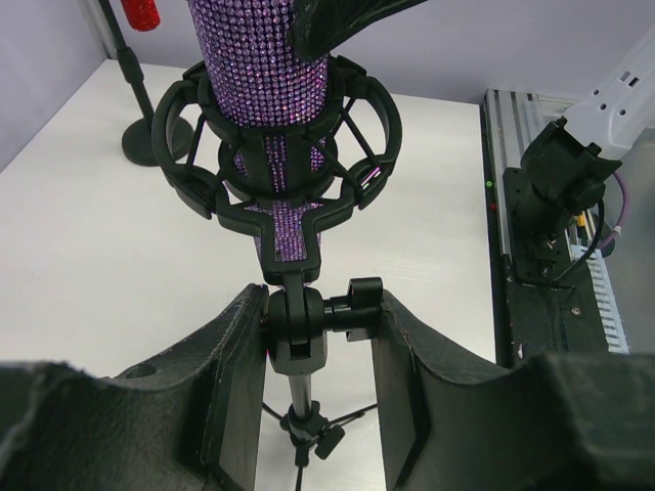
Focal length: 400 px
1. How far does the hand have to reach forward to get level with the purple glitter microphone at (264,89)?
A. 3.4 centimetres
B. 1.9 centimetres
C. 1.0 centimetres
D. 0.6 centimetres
A
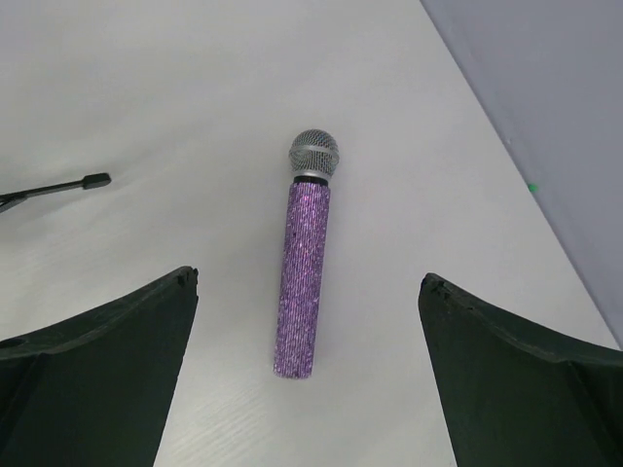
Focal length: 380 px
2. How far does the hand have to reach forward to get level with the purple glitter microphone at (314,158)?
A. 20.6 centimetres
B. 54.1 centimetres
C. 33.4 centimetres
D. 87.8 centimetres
A
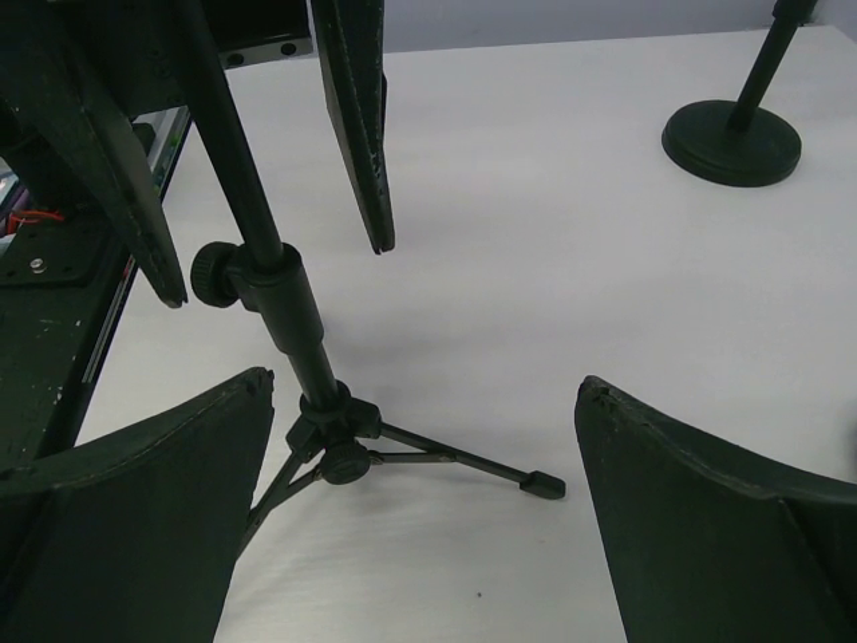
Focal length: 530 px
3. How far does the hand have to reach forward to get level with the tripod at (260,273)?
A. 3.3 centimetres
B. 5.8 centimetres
A
